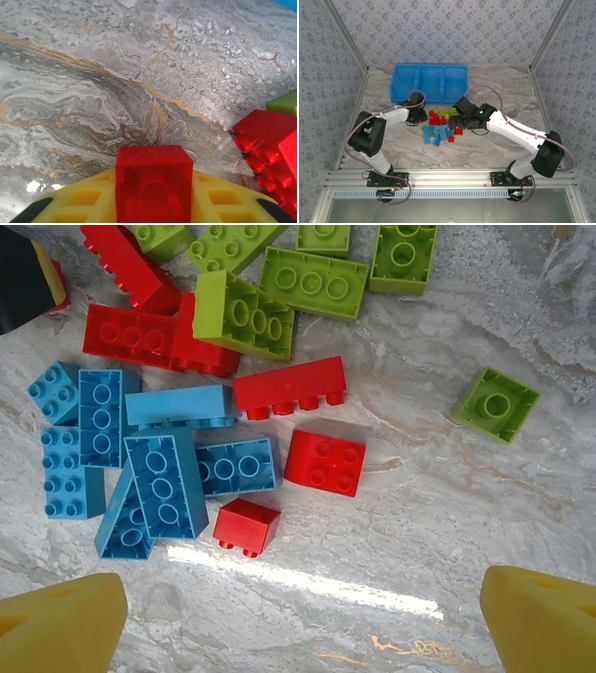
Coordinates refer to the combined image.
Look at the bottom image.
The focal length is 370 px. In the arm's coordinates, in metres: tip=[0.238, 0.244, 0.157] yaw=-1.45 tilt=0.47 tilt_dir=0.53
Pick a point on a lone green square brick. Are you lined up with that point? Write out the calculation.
Lone green square brick: at (496, 404)
Where the gripper would land: (345, 500)
Offset right in the image ≈ 0.086 m
Offset up in the image ≈ 0.057 m
Image right, in the arm's axes = (cos(yaw), sin(yaw)) = (cos(-1.45), sin(-1.45)) = (0.121, -0.993)
Image up, in the arm's axes = (-sin(yaw), cos(yaw)) = (0.993, 0.121)
Move = offset right × image right + offset up × image up = 0.086 × (0.121, -0.993) + 0.057 × (0.993, 0.121) = (0.067, -0.079) m
New position = tip + move = (0.238, 0.244) + (0.067, -0.079) = (0.305, 0.165) m
Distance to move = √(0.067² + (-0.079)²) = 0.104 m
Lined up (within 0.02 m)? 0.104 ≥ 0.02, so no
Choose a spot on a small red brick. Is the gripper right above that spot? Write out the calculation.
Small red brick: at (245, 526)
Where the gripper would land: (345, 500)
Offset right in the image ≈ -0.057 m
Offset up in the image ≈ -0.010 m
Image right, in the arm's axes = (cos(yaw), sin(yaw)) = (cos(-1.45), sin(-1.45)) = (0.121, -0.993)
Image up, in the arm's axes = (-sin(yaw), cos(yaw)) = (0.993, 0.121)
Move = offset right × image right + offset up × image up = -0.057 × (0.121, -0.993) + (-0.010) × (0.993, 0.121) = (-0.017, 0.055) m
New position = tip + move = (0.238, 0.244) + (-0.017, 0.055) = (0.221, 0.299) m
Distance to move = √((-0.017)² + 0.055²) = 0.058 m
Lined up (within 0.02 m)? 0.058 ≥ 0.02, so no
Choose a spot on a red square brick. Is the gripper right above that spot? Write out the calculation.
Red square brick: at (325, 462)
Where the gripper would land: (345, 500)
Offset right in the image ≈ -0.010 m
Offset up in the image ≈ 0.025 m
Image right, in the arm's axes = (cos(yaw), sin(yaw)) = (cos(-1.45), sin(-1.45)) = (0.121, -0.993)
Image up, in the arm's axes = (-sin(yaw), cos(yaw)) = (0.993, 0.121)
Move = offset right × image right + offset up × image up = -0.010 × (0.121, -0.993) + 0.025 × (0.993, 0.121) = (0.024, 0.013) m
New position = tip + move = (0.238, 0.244) + (0.024, 0.013) = (0.262, 0.257) m
Distance to move = √(0.024² + 0.013²) = 0.027 m
Lined up (within 0.02 m)? 0.027 ≥ 0.02, so no
